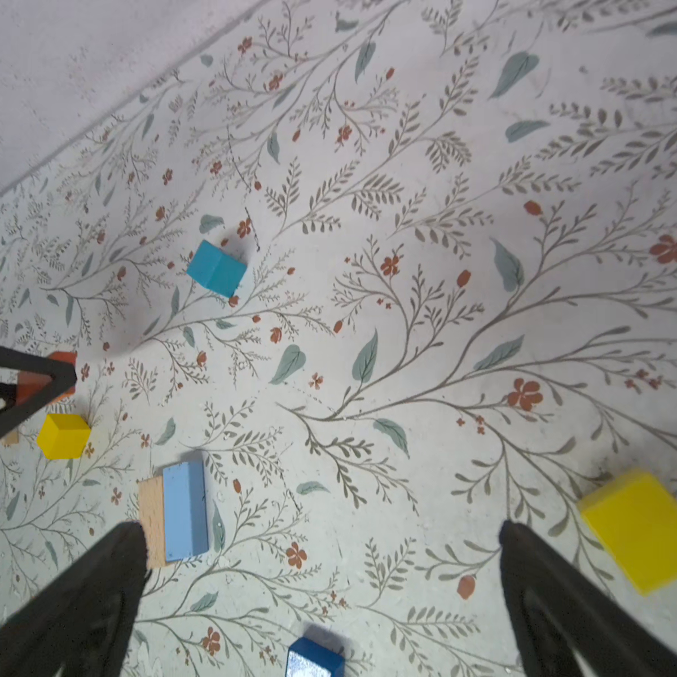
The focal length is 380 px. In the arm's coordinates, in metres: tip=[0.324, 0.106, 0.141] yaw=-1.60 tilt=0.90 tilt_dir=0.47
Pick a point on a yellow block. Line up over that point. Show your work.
Yellow block: pixel (660, 546)
Where the gripper would land: (447, 495)
Offset right in the picture: about 0.081 m
Offset up in the picture: about -0.011 m
Picture right, in the arm's axes = (cos(yaw), sin(yaw)) = (cos(-1.60), sin(-1.60)) = (-0.029, -1.000)
Picture up, in the arm's axes = (-sin(yaw), cos(yaw)) = (1.000, -0.029)
Move = offset right * picture right + offset up * picture up = 0.081 * (-0.029, -1.000) + (-0.011) * (1.000, -0.029) = (-0.013, -0.081) m
Target = tip + move = (0.324, 0.106) + (-0.013, -0.081) = (0.311, 0.025) m
Distance to move = sqrt((-0.013)^2 + (-0.081)^2) = 0.082 m
Lined up before the move (within 0.02 m)? 0.082 >= 0.02, so no
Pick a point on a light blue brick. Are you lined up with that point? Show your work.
Light blue brick: pixel (182, 478)
Where the gripper would land: (447, 495)
Offset right in the picture: about -0.187 m
Offset up in the picture: about 0.006 m
Picture right, in the arm's axes = (cos(yaw), sin(yaw)) = (cos(-1.60), sin(-1.60)) = (-0.029, -1.000)
Picture up, in the arm's axes = (-sin(yaw), cos(yaw)) = (1.000, -0.029)
Move = offset right * picture right + offset up * picture up = -0.187 * (-0.029, -1.000) + 0.006 * (1.000, -0.029) = (0.011, 0.187) m
Target = tip + move = (0.324, 0.106) + (0.011, 0.187) = (0.335, 0.293) m
Distance to move = sqrt(0.011^2 + 0.187^2) = 0.187 m
Lined up (within 0.02 m)? 0.187 >= 0.02, so no
